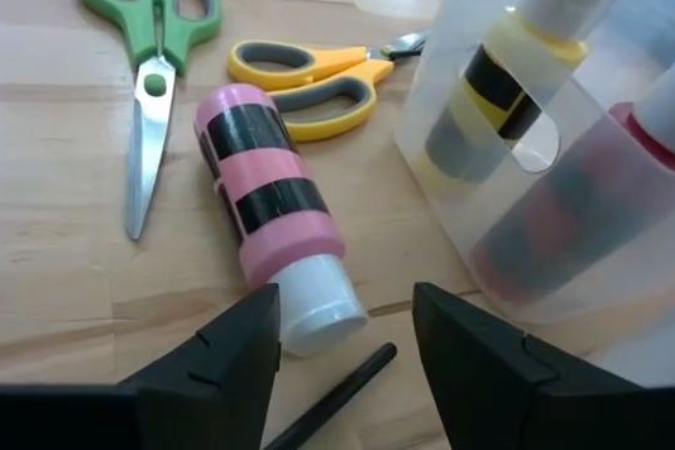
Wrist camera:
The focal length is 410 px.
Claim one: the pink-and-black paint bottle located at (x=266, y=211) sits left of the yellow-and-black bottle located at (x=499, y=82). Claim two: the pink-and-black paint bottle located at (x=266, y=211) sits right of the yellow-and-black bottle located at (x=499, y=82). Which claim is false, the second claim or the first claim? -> the second claim
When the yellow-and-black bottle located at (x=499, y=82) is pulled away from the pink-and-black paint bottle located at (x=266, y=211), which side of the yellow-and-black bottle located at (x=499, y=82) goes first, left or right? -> right
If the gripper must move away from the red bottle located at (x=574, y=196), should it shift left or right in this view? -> left
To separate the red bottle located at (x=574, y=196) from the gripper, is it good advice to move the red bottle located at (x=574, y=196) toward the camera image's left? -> no
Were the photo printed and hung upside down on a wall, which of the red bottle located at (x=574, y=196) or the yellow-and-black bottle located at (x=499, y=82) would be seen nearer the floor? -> the yellow-and-black bottle
